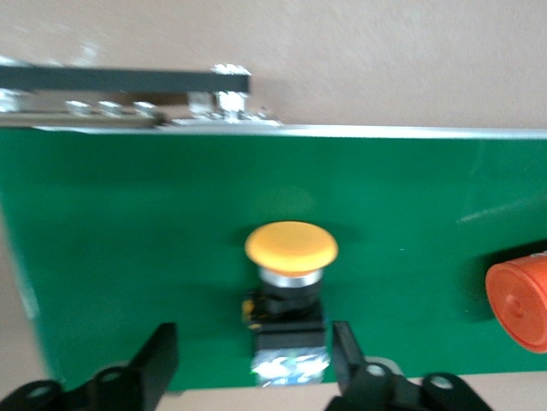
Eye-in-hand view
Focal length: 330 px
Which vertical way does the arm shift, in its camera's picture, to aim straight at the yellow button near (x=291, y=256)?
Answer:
up
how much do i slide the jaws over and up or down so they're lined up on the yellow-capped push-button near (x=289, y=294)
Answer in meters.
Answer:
right: 0.017 m; up: 0.022 m
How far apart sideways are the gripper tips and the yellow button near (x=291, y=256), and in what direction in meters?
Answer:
right: 0.017 m
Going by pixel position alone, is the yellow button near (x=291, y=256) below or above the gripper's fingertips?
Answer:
above
